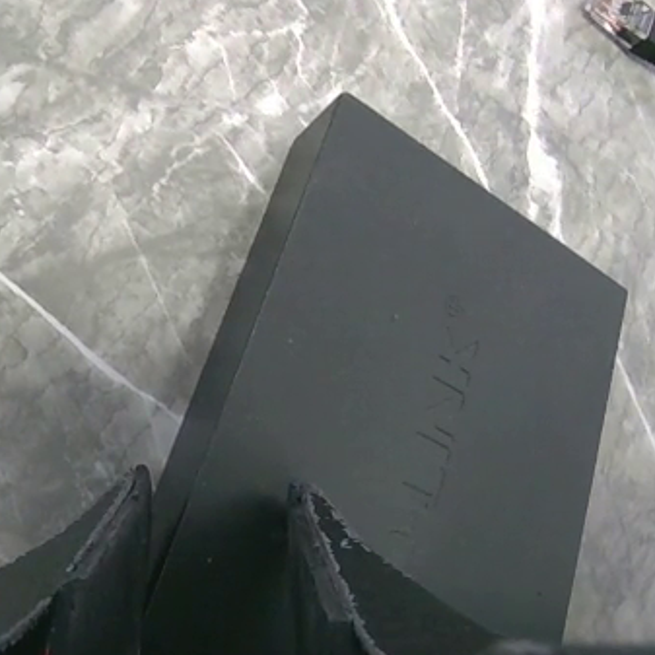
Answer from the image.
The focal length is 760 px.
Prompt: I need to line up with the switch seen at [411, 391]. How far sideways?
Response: About 41 millimetres to the right.

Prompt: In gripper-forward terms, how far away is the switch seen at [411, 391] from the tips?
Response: 30 millimetres.

